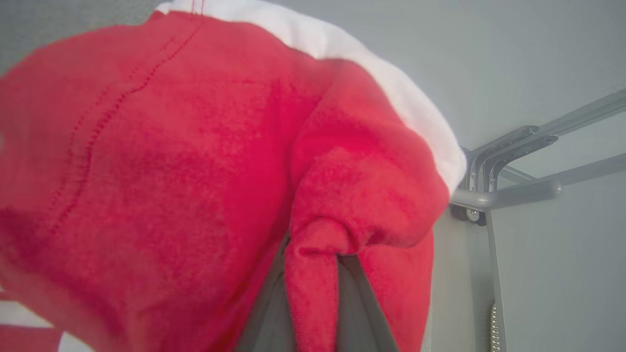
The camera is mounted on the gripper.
Need the camera-distance difference: the point at [501, 77] minus the point at [95, 18]. Reply in plain English. Something like 31.0 cm.
What is the direct line distance between the point at [424, 82] and the point at [394, 26]? Reply in plain English. The distance is about 13.9 cm.
depth from camera for the point at [475, 52]
Reply in plain English. Roughly 42.6 cm.
distance from the point at [475, 52] to the point at [579, 119]? Reply in plain English. Estimated: 22.7 cm.
Quick one: depth of the point at [424, 82]? Reply in plain English. Approximately 49.9 cm.
Report the depth value at the point at [394, 26]. Reply in plain English. The camera is 41.8 cm from the point at [394, 26].
Find the depth of the point at [547, 44]. Reply in plain English. Roughly 37.4 cm.
Is the point at [579, 119] at less than 30 cm from the camera? True or false? false
